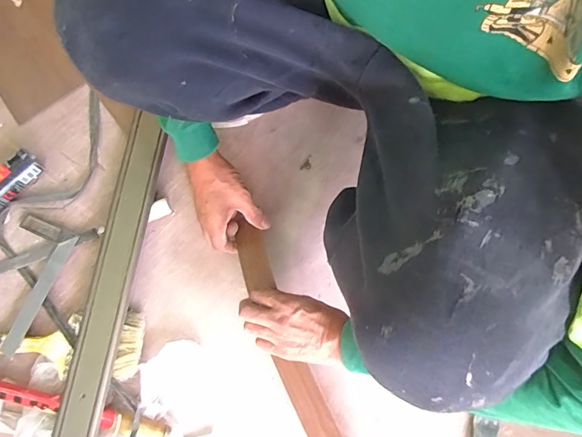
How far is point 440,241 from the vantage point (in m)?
0.274

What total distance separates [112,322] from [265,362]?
23.8cm

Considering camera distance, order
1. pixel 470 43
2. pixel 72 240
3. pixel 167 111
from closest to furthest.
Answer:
pixel 470 43, pixel 167 111, pixel 72 240

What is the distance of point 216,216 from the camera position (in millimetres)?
557

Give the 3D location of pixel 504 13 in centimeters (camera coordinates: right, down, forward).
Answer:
(11.8, -11.4, 24.0)

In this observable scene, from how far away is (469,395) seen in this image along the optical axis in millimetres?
270

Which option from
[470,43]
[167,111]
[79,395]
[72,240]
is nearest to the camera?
[470,43]

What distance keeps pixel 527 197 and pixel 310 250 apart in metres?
0.394

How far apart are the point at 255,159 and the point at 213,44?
0.377 m

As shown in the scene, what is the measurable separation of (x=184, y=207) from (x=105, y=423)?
0.334m

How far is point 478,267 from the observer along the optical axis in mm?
263

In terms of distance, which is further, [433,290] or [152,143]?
[152,143]

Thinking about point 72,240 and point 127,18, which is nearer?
point 127,18

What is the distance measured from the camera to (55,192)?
2.070 feet

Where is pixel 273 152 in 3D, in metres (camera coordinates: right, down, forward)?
(-0.032, -0.110, 0.685)

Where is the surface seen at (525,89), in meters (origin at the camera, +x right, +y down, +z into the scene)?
(0.154, -0.085, 0.286)

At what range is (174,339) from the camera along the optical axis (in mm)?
599

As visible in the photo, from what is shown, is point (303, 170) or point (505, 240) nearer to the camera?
point (505, 240)

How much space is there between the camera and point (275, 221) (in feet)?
2.121

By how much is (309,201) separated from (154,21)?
1.402ft

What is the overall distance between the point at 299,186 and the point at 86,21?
0.439 m

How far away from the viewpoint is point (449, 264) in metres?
0.264

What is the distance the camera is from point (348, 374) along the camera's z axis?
24.25 inches
